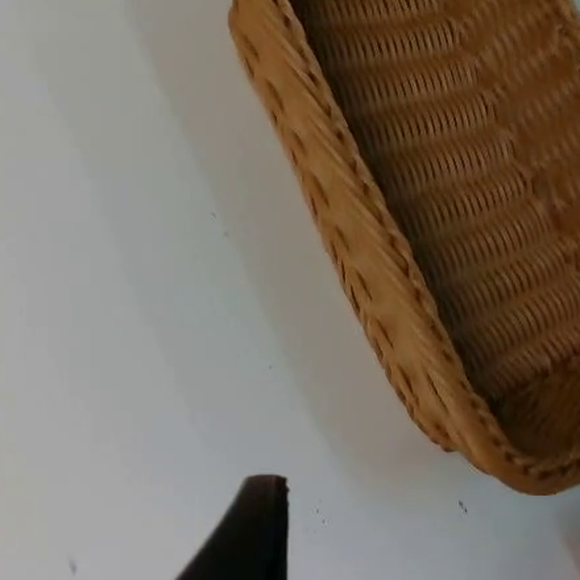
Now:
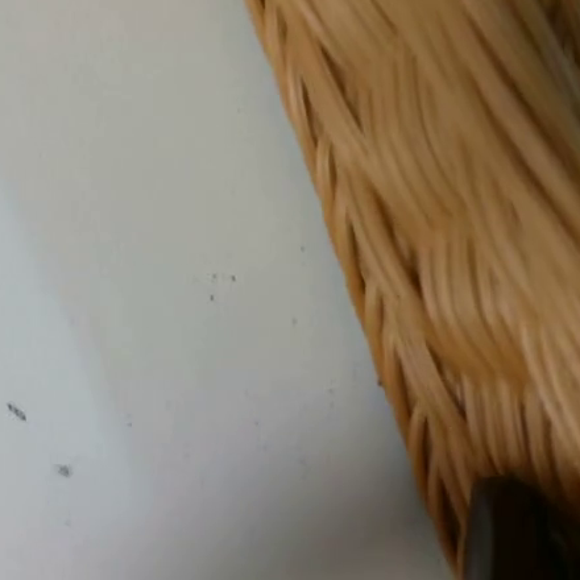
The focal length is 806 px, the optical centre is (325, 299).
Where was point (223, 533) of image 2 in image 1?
[285, 280]
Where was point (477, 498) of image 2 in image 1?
on the gripper
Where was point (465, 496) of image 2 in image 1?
on the gripper
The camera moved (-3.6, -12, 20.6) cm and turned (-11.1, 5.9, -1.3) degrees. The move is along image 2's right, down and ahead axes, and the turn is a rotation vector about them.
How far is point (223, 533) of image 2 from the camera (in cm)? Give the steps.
Match in image 1: (285, 280)
Lens distortion: small
With the camera's turn undone = (285, 280) rotated by (11.1, -5.9, 1.3) degrees = (201, 118)
Shift in y = 118 − 533 = -415 px
Pixels from centre = 118 − 299 = -181 px
Depth = (focal length × move down − pixels from centre × move ahead) ÷ shift = (806 × (-12) − (-181) × 20.6) ÷ (-415) = (-9672 − (-3728.6)) ÷ (-415) = -5943.4 ÷ (-415) = 14.3 cm
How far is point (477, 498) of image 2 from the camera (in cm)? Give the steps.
Match in image 1: it moves with the camera, so can't triangulate
Estimated depth ≈ 10.8 cm
